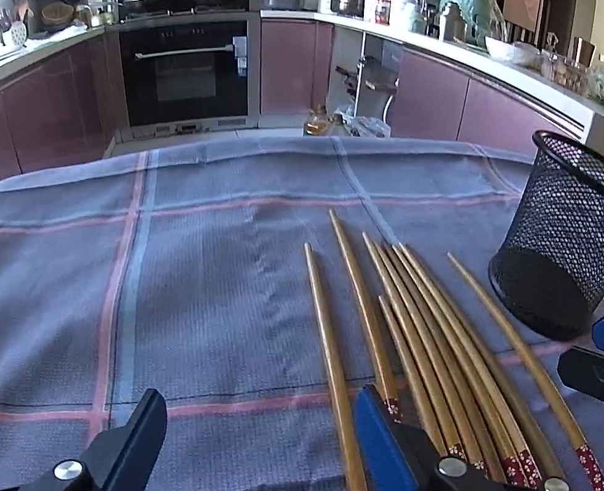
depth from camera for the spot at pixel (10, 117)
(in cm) I'd say 76.4 cm.
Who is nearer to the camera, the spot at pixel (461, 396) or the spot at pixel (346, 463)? The spot at pixel (346, 463) is closer to the camera.
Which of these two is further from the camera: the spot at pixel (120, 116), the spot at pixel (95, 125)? That's the spot at pixel (120, 116).
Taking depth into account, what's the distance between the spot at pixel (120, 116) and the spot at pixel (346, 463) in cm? It comes to 240.5 cm.
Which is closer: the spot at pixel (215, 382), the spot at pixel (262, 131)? The spot at pixel (215, 382) is nearer the lens.
